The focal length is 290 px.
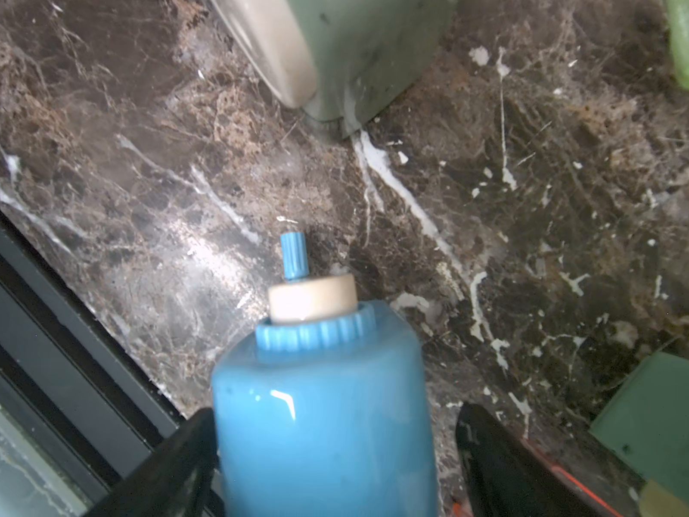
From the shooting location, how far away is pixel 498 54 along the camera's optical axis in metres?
0.14

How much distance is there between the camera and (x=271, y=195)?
0.14m

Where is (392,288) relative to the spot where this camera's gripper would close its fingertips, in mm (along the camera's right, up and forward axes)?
(25, 36, 48)

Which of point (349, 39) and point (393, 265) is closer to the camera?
point (349, 39)

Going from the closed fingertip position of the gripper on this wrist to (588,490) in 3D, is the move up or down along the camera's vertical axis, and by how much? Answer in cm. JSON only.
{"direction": "down", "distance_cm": 5.9}

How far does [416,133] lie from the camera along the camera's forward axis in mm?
140

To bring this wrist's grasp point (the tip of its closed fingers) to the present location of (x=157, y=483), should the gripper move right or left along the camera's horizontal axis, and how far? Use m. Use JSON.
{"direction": "left", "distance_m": 0.042}

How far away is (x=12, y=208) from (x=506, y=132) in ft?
0.80

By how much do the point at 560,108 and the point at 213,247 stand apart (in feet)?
0.59

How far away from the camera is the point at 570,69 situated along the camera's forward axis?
0.460 ft

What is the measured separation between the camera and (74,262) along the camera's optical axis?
140 mm

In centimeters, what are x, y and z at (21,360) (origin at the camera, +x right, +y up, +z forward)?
(-16.1, -4.7, 14.1)

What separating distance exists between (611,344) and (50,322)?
0.28m

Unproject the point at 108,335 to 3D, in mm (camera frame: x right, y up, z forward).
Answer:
(-118, -36, 142)

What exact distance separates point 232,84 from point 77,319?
131 millimetres

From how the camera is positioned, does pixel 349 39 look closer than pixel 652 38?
Yes

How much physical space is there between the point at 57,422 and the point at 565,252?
0.868ft

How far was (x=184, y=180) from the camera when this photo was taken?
0.14m

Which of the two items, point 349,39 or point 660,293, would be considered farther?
point 660,293

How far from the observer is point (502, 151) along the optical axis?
0.463 feet

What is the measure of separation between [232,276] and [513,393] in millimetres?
150

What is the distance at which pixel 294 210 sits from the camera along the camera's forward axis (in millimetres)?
140

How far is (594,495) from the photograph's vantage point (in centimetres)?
15.0

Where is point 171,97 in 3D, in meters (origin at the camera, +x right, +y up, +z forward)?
(-0.083, 0.072, 0.137)

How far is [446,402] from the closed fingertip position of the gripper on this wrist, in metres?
0.07
